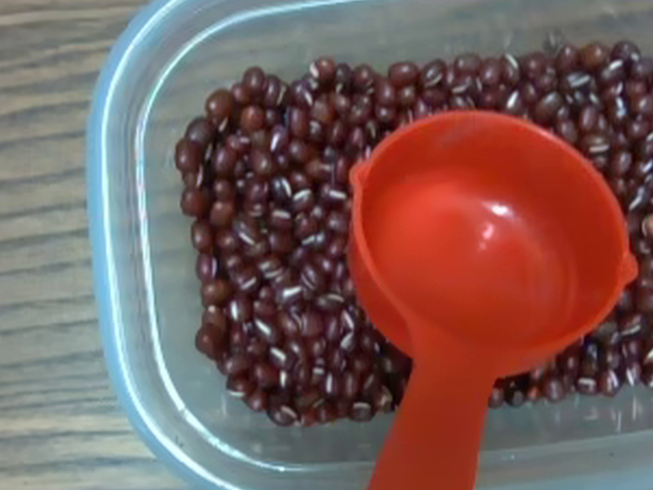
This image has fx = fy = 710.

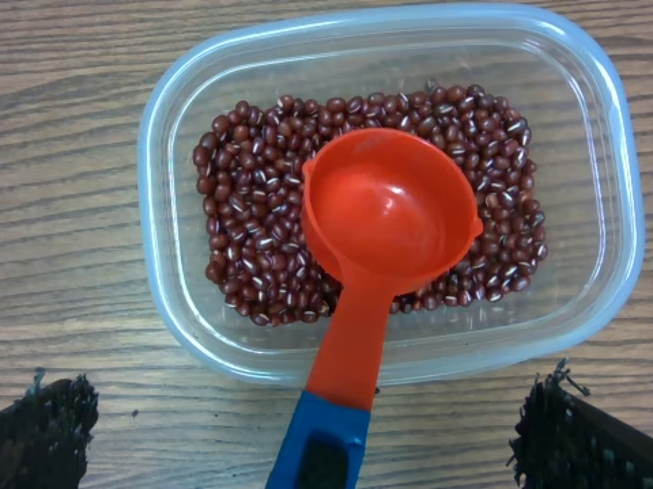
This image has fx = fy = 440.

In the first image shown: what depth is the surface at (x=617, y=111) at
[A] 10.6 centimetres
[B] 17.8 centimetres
[B] 17.8 centimetres
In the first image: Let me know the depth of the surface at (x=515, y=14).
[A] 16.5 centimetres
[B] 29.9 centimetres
[A] 16.5 centimetres
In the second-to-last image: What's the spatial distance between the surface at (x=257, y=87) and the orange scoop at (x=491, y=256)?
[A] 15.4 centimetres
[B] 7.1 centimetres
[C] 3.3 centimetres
[B] 7.1 centimetres
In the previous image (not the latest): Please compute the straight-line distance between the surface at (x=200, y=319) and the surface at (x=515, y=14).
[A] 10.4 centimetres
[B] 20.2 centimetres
[A] 10.4 centimetres
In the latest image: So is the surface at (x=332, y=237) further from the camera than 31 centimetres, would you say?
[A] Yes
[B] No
[B] No
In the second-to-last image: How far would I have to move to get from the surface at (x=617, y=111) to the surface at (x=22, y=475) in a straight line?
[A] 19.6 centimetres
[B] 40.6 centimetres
[A] 19.6 centimetres
